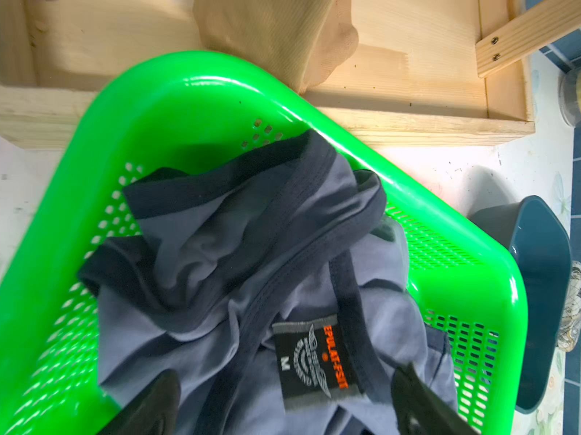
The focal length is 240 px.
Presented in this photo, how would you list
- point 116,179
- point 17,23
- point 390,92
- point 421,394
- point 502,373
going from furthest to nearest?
1. point 390,92
2. point 502,373
3. point 17,23
4. point 116,179
5. point 421,394

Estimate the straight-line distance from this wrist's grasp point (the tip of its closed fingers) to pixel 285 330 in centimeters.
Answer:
3.9

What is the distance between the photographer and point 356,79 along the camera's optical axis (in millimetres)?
282

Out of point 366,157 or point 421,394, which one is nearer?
point 421,394

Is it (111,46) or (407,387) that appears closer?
(407,387)

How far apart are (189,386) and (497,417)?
0.902 feet

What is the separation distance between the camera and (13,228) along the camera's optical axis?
0.508ft

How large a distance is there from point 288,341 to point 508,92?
46.0 cm

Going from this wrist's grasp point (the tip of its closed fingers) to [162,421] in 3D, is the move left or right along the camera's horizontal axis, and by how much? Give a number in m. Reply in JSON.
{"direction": "left", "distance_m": 0.038}

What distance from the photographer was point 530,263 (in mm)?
397

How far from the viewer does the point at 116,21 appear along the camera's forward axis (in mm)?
185

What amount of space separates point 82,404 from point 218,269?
0.416ft

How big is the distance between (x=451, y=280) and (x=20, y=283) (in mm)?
328

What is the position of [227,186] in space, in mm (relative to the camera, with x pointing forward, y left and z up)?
(128, 33, 15)

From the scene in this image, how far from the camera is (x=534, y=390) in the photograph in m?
0.31

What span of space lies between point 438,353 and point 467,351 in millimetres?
80

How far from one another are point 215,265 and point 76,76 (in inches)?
6.60

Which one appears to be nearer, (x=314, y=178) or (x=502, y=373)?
(x=314, y=178)

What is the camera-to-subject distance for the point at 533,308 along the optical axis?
0.37m

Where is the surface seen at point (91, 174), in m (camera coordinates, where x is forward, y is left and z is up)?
(0.098, 0.081, 0.016)

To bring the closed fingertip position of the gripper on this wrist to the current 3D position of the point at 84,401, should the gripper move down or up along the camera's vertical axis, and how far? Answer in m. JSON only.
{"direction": "down", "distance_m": 0.052}

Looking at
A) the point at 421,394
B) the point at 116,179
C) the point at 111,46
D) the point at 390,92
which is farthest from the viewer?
the point at 390,92

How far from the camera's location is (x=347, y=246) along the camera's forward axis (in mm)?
134

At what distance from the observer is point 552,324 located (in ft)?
1.13

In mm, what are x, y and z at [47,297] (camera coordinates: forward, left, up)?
(92, 97, -30)

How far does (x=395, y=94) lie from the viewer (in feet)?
1.01

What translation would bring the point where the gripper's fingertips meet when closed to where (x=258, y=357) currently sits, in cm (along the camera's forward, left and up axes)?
(3.7, 1.5, -1.5)
